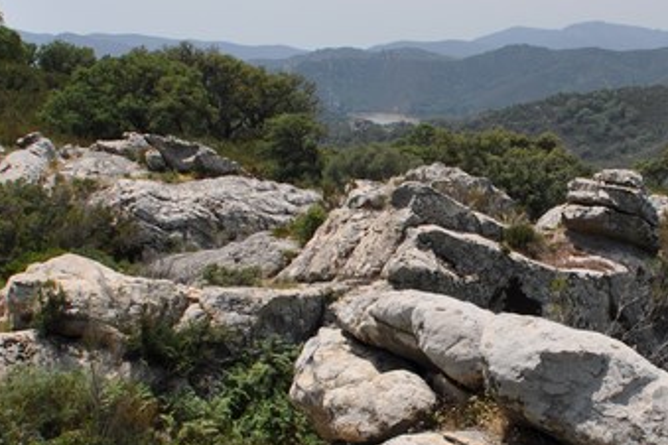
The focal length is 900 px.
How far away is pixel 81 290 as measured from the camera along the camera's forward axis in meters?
13.3

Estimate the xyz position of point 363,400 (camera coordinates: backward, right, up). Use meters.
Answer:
(-8.25, 0.28, -1.64)

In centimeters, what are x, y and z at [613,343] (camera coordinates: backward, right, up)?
(-740, 238, -103)

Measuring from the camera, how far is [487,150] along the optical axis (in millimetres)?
51375

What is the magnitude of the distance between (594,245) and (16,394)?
9588 mm

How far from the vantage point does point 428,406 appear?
26.1 ft

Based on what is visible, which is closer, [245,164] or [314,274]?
[314,274]

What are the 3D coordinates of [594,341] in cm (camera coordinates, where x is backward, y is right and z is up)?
(-730, 218, -100)

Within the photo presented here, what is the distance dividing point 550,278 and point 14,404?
749cm

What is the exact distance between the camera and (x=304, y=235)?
1845 cm

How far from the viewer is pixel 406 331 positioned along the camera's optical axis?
29.0ft

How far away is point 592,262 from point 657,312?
1343 millimetres

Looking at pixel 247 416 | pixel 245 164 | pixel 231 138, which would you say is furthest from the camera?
pixel 231 138

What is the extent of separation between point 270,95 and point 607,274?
33.3m

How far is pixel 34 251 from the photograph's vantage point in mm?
20002

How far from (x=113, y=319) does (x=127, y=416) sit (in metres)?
2.25

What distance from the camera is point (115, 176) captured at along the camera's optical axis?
26.0 m

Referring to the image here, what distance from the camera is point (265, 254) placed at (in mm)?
17346

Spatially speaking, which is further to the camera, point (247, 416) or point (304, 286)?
point (304, 286)

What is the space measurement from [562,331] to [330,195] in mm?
16712

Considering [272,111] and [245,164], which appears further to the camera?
[272,111]

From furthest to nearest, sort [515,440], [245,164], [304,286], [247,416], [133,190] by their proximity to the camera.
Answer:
[245,164]
[133,190]
[304,286]
[247,416]
[515,440]

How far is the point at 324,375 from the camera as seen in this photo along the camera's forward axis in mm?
9047
